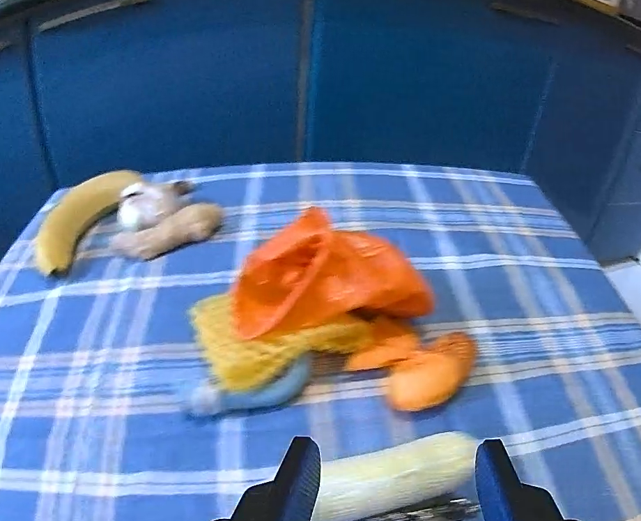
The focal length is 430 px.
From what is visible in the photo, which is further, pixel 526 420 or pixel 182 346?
pixel 182 346

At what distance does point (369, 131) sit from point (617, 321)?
1.643 ft

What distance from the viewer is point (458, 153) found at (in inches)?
29.75

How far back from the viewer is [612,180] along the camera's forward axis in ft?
3.109

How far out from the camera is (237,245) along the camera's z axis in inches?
12.94

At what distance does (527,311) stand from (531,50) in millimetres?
610

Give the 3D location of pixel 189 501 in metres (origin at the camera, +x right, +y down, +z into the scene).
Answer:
(-0.066, 0.107, 0.172)

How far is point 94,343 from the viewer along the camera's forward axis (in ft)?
0.823

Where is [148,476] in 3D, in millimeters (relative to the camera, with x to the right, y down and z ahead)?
(-90, 100, 182)

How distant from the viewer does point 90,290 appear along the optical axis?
29.0cm

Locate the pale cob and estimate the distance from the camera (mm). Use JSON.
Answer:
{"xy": [398, 477], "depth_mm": 139}

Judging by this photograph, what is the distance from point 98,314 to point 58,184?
1.272ft

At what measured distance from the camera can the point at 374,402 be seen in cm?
21.6

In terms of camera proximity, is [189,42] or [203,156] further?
[203,156]

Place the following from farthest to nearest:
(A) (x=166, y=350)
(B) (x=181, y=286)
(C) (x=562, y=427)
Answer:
(B) (x=181, y=286), (A) (x=166, y=350), (C) (x=562, y=427)

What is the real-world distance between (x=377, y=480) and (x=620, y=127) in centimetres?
106.7

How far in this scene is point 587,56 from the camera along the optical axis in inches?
26.81

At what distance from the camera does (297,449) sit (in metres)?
0.106
